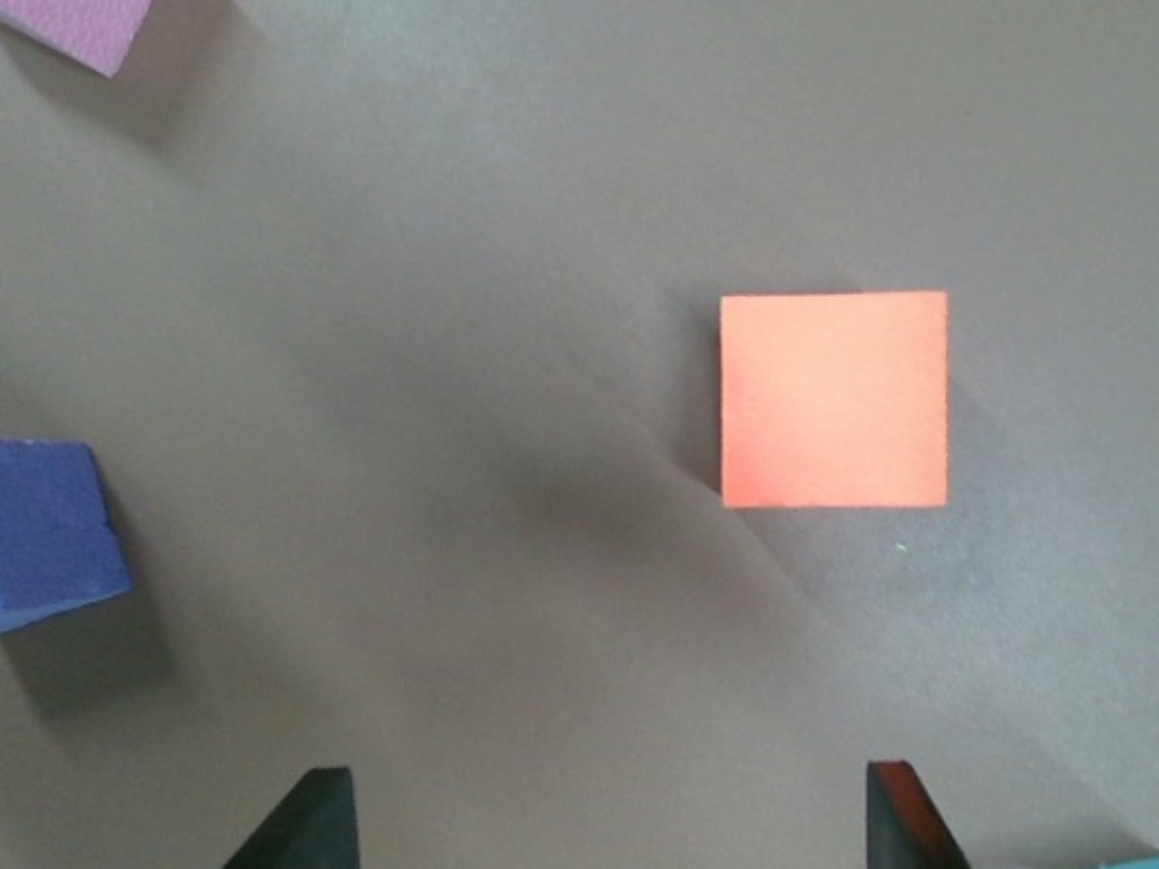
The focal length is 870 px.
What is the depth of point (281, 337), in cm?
31.6
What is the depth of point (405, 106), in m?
0.312
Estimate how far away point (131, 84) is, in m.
0.323
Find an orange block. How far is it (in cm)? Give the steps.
Position in the image: (836, 378)
Endpoints: (722, 399), (946, 399)
Apparent size = 946 - 722 = 224 px
Physical size ≈ 6.1 cm
Depth = focal length * physical size / apparent size = 870 * 6.1 / 224 = 23.7 cm
